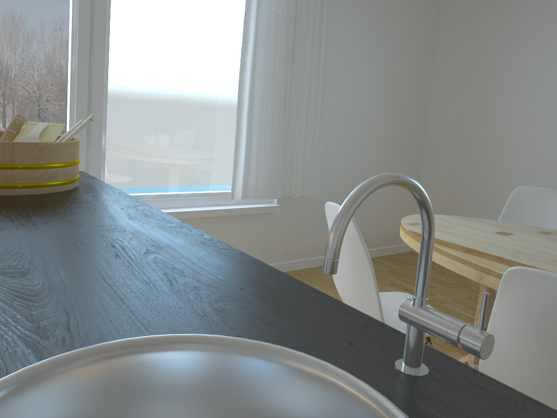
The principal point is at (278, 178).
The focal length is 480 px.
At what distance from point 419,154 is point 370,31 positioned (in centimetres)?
130

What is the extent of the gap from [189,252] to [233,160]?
8.53ft

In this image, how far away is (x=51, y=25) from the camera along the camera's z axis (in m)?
2.62

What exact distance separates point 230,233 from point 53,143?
220 centimetres

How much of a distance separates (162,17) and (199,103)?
1.90 feet

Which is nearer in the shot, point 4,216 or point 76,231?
point 76,231

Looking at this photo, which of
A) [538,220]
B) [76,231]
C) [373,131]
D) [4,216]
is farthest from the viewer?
[373,131]

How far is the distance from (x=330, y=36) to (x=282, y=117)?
82cm

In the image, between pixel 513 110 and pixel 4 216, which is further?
pixel 513 110

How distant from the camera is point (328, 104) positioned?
3.79 metres

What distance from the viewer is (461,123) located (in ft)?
14.0

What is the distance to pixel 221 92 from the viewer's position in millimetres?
3304

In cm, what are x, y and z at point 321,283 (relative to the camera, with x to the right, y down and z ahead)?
(32, 78, 358)

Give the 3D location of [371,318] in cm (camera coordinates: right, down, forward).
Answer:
(12, 19, 64)

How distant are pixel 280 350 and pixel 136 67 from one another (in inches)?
106

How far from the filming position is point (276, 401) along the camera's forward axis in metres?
0.52

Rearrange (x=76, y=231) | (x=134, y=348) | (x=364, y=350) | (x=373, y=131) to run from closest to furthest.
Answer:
(x=134, y=348) → (x=364, y=350) → (x=76, y=231) → (x=373, y=131)

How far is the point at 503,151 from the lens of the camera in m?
3.97

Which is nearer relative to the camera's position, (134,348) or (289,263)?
(134,348)

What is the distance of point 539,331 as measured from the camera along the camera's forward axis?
116cm

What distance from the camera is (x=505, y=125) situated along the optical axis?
13.0ft

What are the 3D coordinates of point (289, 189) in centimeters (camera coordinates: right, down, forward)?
(8, 8, 356)

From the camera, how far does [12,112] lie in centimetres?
257
